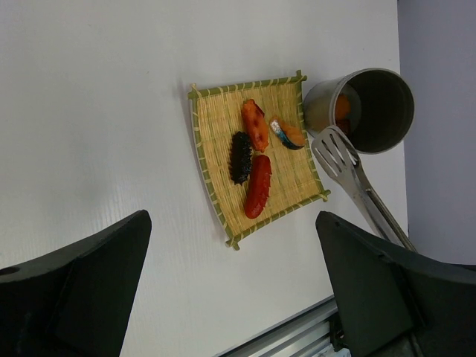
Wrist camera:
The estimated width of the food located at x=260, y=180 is 0.030 m.
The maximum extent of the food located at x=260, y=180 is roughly 0.092 m.
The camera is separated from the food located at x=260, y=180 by 0.416 m.
